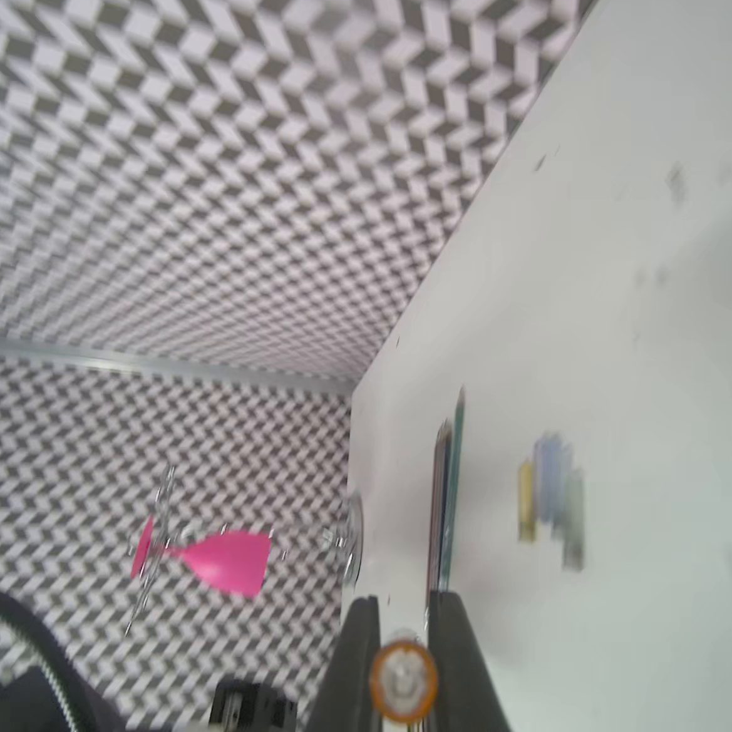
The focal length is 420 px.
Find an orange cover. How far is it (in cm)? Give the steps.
Location: (404, 678)
Opposite edges: (369, 683), (438, 683)
Size in pixels = 438 - 369 = 69 px
Real size ≈ 1.1 cm
Depth = focal length · real size / size in pixels = 420 · 1.1 / 69 = 6.7 cm
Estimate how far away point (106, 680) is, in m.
0.696
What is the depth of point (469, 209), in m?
0.421
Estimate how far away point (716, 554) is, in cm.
16.4
